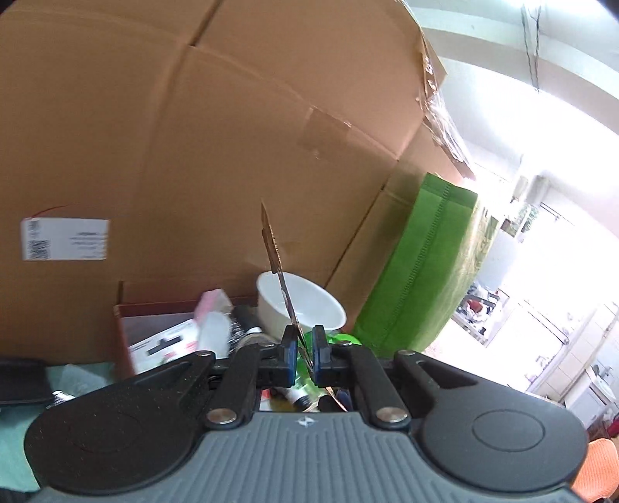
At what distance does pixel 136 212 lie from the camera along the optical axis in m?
0.202

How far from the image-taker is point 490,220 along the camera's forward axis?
0.496 meters

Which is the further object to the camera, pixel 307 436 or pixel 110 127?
pixel 110 127

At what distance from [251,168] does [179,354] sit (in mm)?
178

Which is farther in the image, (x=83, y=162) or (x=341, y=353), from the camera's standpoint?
(x=83, y=162)

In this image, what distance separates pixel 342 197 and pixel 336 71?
0.164 m

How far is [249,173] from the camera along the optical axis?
25.1cm

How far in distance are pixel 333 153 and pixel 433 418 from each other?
0.291m

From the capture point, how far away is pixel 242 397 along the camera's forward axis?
0.218 feet

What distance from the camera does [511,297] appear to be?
2.310 meters

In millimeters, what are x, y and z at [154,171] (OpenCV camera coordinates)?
(-116, -71, 192)

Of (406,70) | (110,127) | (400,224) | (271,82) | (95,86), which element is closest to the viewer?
(95,86)

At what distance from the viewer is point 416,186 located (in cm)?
46.5

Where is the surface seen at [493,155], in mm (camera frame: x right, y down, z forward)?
(1701, -987, 2072)

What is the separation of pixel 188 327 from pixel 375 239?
13.22 inches

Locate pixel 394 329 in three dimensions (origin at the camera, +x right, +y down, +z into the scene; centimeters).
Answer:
(14.7, 10.7, 44.9)

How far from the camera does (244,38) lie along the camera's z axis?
163 mm

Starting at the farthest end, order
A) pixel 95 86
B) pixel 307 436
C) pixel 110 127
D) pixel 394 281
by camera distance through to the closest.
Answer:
pixel 394 281 > pixel 110 127 > pixel 95 86 > pixel 307 436

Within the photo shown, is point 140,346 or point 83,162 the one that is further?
point 140,346

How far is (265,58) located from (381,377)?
23.0 centimetres

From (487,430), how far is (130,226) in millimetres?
252

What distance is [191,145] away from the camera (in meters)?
0.198

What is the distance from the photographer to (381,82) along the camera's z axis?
271 millimetres
